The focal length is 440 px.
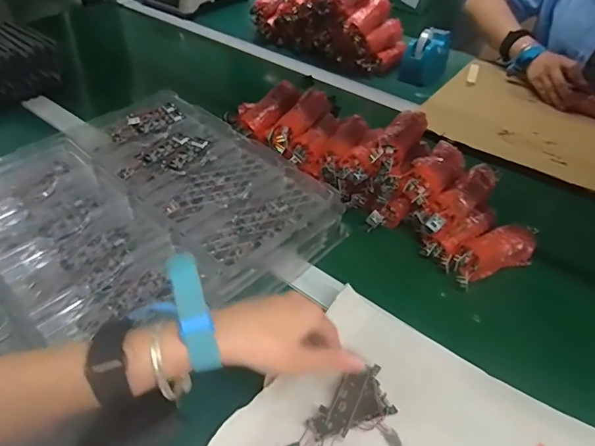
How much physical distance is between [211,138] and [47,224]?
0.260 metres

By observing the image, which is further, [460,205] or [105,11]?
[105,11]

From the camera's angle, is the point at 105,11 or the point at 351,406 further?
the point at 105,11

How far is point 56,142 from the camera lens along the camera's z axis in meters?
0.645

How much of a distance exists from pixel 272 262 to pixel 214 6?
0.955 metres

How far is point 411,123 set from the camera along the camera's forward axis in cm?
58.0

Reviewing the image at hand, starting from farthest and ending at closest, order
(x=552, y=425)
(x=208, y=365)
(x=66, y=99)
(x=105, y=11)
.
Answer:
(x=66, y=99), (x=105, y=11), (x=552, y=425), (x=208, y=365)

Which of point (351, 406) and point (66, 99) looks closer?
point (351, 406)

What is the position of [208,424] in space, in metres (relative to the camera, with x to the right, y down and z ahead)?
(-0.076, 0.172, 0.372)

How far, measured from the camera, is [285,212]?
55.5 centimetres

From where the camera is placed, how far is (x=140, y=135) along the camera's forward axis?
2.193 ft

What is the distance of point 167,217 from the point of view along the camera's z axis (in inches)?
21.13

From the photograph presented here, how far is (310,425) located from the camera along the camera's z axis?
1.257 ft

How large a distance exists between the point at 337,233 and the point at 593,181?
16.43 inches

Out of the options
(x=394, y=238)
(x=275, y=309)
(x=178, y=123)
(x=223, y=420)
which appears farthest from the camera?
(x=178, y=123)

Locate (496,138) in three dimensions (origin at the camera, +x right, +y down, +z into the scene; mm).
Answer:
(342, -145, 748)

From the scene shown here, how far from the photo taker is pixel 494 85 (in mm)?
900

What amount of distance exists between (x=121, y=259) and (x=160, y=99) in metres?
0.331

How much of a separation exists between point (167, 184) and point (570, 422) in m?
0.526

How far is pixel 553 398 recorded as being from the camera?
633mm

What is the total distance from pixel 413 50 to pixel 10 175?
74.8 centimetres

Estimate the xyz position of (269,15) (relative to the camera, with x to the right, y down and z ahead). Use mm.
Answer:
(-65, -481, 1009)

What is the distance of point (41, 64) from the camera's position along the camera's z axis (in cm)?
78.2
